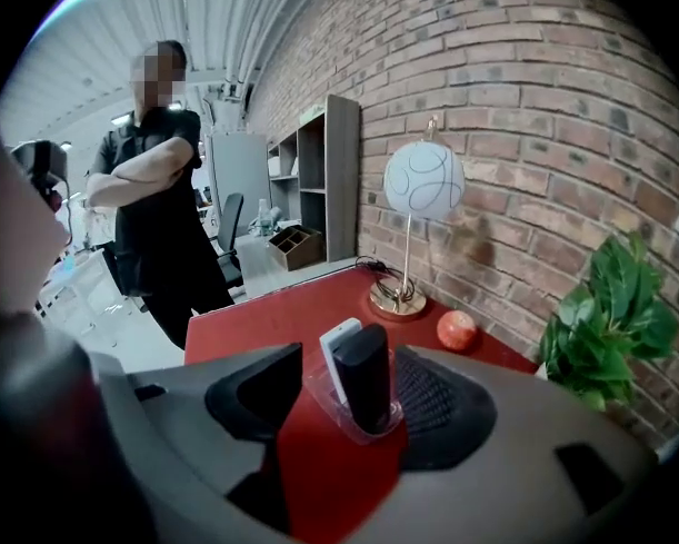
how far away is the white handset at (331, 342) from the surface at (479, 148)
About 46.9 centimeters
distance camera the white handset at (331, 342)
About 18.1 centimeters
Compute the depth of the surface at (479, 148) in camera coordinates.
About 24.0 centimeters
